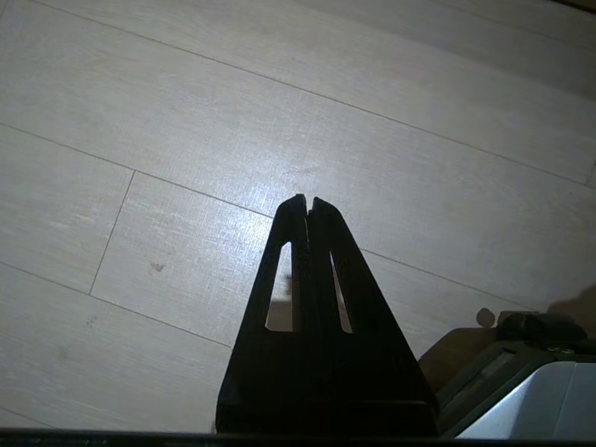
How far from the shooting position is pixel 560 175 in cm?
61.2

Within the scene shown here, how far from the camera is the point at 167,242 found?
582mm

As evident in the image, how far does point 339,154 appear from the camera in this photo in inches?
23.64

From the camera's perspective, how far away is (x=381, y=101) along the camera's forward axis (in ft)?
1.993

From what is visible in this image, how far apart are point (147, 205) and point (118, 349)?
0.214 meters

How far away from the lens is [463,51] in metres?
0.616

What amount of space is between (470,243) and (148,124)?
506mm

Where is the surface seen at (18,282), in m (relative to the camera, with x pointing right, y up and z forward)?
(-0.416, -0.087, 0.570)

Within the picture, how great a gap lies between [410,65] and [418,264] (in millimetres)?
295

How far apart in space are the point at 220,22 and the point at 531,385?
599 millimetres

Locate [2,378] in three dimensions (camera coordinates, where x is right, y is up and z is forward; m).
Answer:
(-0.436, -0.229, 0.560)

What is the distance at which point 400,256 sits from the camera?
0.595 meters

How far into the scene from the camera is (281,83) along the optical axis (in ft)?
1.979

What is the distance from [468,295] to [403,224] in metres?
0.138

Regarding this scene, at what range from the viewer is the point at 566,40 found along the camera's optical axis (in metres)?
0.623

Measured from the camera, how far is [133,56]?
1.959ft

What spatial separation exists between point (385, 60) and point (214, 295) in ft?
1.411

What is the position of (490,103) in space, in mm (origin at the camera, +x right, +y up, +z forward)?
(283, 177, 614)
